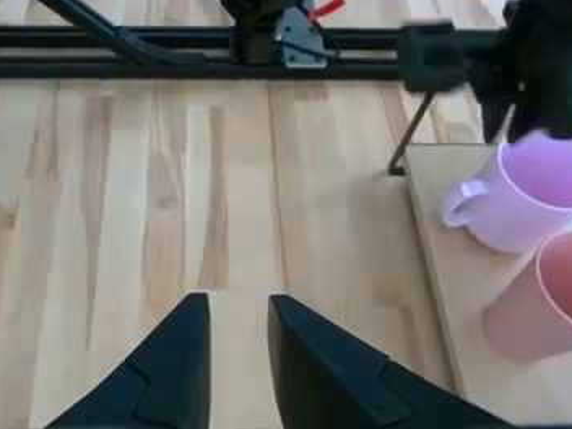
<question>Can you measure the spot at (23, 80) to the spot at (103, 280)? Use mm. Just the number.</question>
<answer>295</answer>
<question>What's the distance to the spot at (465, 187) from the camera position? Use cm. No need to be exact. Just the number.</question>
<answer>50</answer>
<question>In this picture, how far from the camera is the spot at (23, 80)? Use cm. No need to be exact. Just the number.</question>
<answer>61</answer>
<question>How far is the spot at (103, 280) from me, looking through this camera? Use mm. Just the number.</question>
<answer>497</answer>
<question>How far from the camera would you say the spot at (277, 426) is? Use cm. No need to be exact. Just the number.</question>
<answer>46</answer>
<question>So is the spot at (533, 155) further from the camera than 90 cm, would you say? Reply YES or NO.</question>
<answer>NO</answer>
